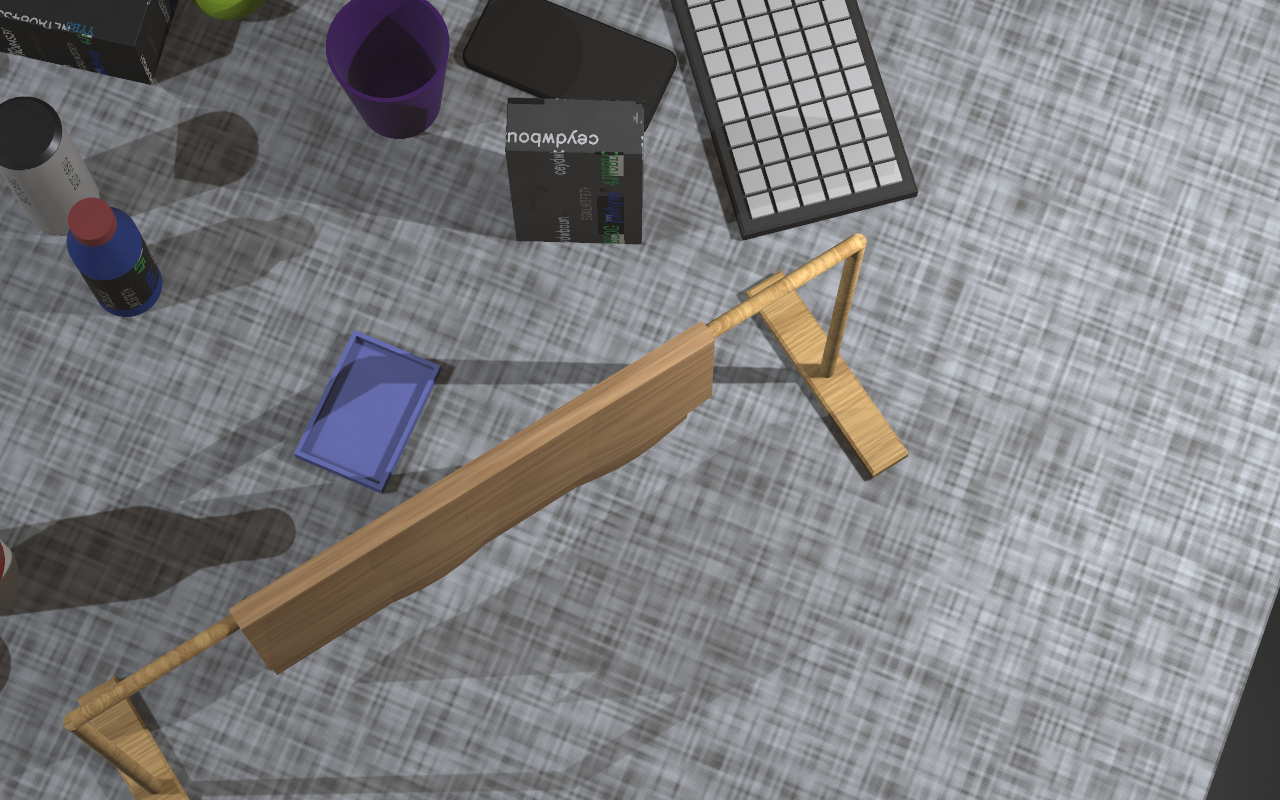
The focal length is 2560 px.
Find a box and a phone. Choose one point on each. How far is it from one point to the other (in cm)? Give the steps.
Box: pixel (576, 169), depth ≈ 169.1 cm
Phone: pixel (567, 55), depth ≈ 185.9 cm
Difference in the image plane ≈ 9.9 cm
Depth difference = 185.9 − 169.1 = 16.8 cm
Total distance = √(difference in the image plane² + depth difference²) = √(9.9² + 16.8²) = 19.5 cm
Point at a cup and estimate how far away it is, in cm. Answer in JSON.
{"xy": [390, 62], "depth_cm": 185.7}
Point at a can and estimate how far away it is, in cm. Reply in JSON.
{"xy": [42, 163], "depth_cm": 170.3}
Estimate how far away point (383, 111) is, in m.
1.777
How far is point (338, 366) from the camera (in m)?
1.788
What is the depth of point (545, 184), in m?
1.719
